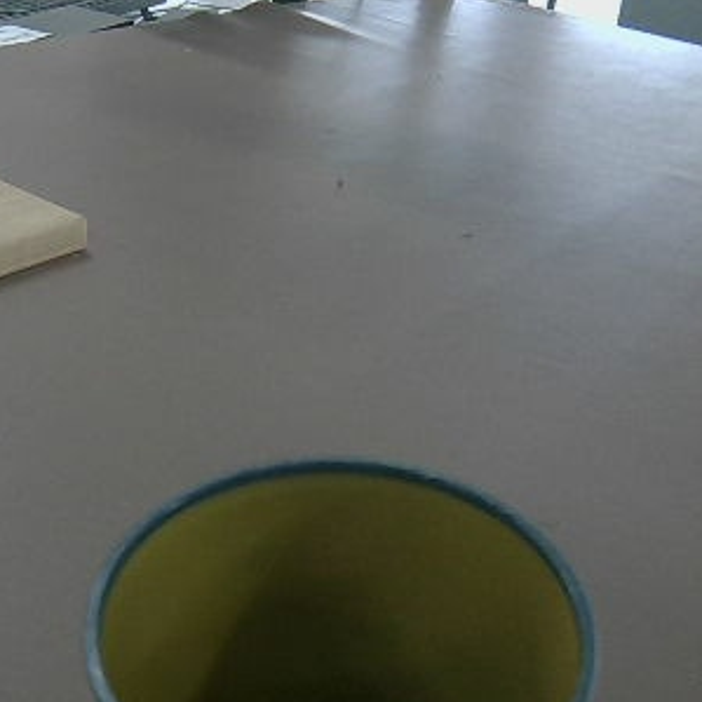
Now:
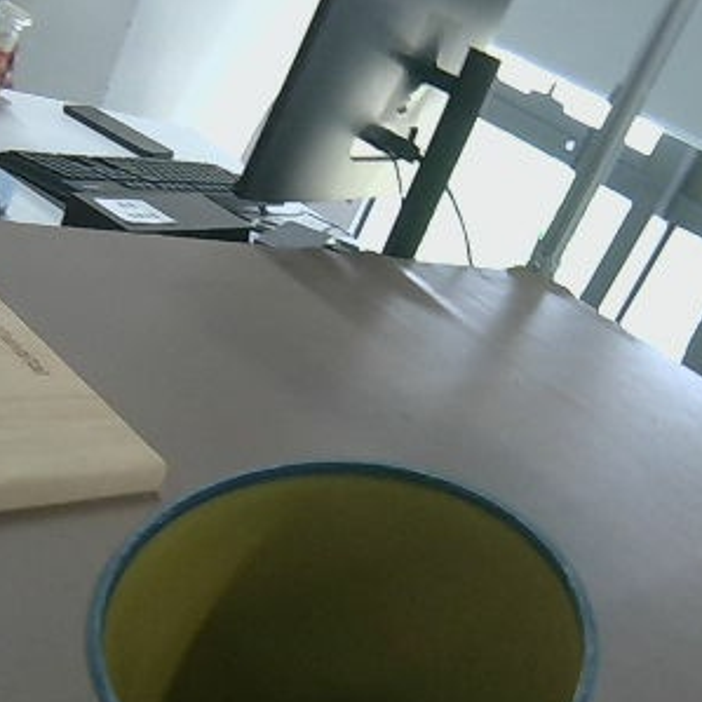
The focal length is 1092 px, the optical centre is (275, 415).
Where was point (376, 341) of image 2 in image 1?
[284, 76]
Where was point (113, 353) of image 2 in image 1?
[8, 147]
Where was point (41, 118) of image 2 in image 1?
out of view
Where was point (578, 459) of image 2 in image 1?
[519, 124]
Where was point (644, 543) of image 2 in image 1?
[604, 177]
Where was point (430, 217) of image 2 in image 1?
out of view
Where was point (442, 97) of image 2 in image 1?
out of view
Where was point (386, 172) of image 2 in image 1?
out of view
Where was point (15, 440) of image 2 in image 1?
out of view
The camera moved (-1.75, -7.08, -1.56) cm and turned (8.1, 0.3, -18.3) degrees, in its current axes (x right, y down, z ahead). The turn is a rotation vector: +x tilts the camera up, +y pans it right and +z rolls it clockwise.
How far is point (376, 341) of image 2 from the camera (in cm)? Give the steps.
Same point in image 1: (284, 76)
Lens distortion: small
With the camera's turn undone = (284, 76) rotated by (-8.1, -0.3, 18.3) degrees = (357, 255)
Shift in y = 255 − 341 = -86 px
Pixels from centre = 255 − 415 = -160 px
Depth = (focal length × move down − pixels from centre × move ahead) / shift = (1092 × (-7.08) − (-160) × (-1.56)) / (-86) = (-7731.36 − 249.6) / (-86) = -7980.96 / (-86) = 92.8 cm
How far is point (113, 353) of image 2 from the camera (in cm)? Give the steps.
Same point in image 1: (8, 147)
Lens distortion: small
With the camera's turn undone = (8, 147) rotated by (-8.1, -0.3, 18.3) degrees = (81, 235)
Shift in y = 235 − 353 = -118 px
Pixels from centre = 235 − 415 = -180 px
Depth = (focal length × move down − pixels from centre × move ahead) / shift = (1092 × (-7.08) − (-180) × (-1.56)) / (-118) = (-7731.36 − 280.8) / (-118) = -8012.16 / (-118) = 67.9 cm
